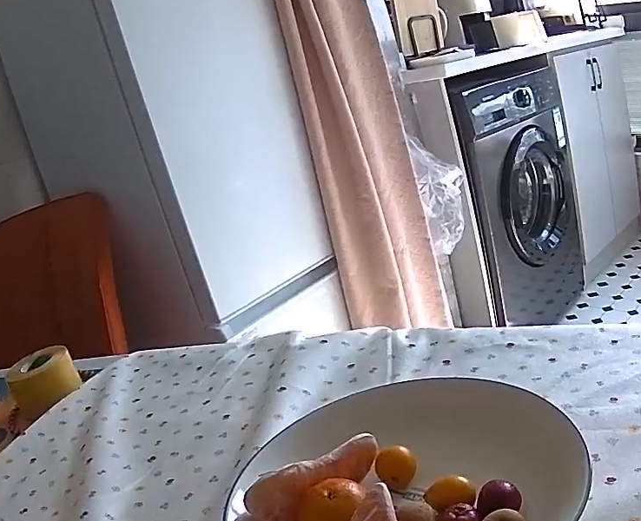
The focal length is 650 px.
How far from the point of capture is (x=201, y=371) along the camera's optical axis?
2.085 ft

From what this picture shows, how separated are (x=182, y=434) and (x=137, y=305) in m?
0.840

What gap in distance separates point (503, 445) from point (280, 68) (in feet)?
3.484

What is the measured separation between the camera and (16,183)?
4.676 feet

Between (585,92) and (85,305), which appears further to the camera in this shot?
(585,92)

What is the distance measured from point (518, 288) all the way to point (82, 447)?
1.581 meters

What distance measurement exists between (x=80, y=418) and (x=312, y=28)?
0.959m

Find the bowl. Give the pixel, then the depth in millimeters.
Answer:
(457,412), 403 millimeters

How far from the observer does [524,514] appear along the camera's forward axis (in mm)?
322

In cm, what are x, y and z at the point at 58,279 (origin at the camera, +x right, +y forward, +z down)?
(-52.9, 124.5, 2.4)

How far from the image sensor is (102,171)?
124.4 cm

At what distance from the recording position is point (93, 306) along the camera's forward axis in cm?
117.6

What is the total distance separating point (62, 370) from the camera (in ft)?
2.144

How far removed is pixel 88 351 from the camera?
1200mm

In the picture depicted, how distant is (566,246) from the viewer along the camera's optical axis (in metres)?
2.085

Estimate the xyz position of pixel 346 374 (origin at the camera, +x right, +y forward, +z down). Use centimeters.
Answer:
(2.3, 55.2, 9.8)

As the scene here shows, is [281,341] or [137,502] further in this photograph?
[281,341]

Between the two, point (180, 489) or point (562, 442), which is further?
point (180, 489)
